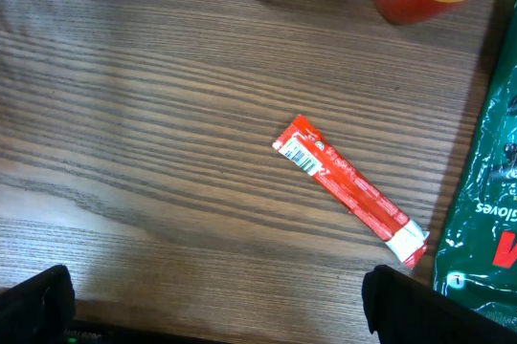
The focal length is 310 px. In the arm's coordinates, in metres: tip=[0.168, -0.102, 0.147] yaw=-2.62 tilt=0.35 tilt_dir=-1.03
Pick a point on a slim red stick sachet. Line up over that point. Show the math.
Slim red stick sachet: at (303, 144)
Going straight down, the gripper lands at: (223, 193)
Offset right in the picture ≈ 0.061 m
Offset up in the picture ≈ 0.041 m
Picture right, in the arm's axes = (cos(yaw), sin(yaw)) = (cos(-2.62), sin(-2.62)) = (-0.867, -0.498)
Picture up, in the arm's axes = (-sin(yaw), cos(yaw)) = (0.498, -0.867)
Move = offset right * picture right + offset up * picture up = 0.061 * (-0.867, -0.498) + 0.041 * (0.498, -0.867) = (-0.032, -0.066) m
New position = tip + move = (0.168, -0.102) + (-0.032, -0.066) = (0.136, -0.168) m
Length of the move = sqrt((-0.032)^2 + (-0.066)^2) = 0.073 m
Already lined up (within 0.02 m)? 0.073 >= 0.02, so no
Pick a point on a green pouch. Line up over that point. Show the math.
Green pouch: at (482, 268)
Going straight down, the gripper lands at: (223, 193)
Offset right in the picture ≈ 0.208 m
Offset up in the picture ≈ -0.057 m
Picture right, in the arm's axes = (cos(yaw), sin(yaw)) = (cos(-2.62), sin(-2.62)) = (-0.867, -0.498)
Picture up, in the arm's axes = (-sin(yaw), cos(yaw)) = (0.498, -0.867)
Move = offset right * picture right + offset up * picture up = 0.208 * (-0.867, -0.498) + (-0.057) * (0.498, -0.867) = (-0.209, -0.054) m
New position = tip + move = (0.168, -0.102) + (-0.209, -0.054) = (-0.041, -0.156) m
Length of the move = sqrt((-0.209)^2 + (-0.054)^2) = 0.216 m
Already lined up (within 0.02 m)? 0.216 >= 0.02, so no
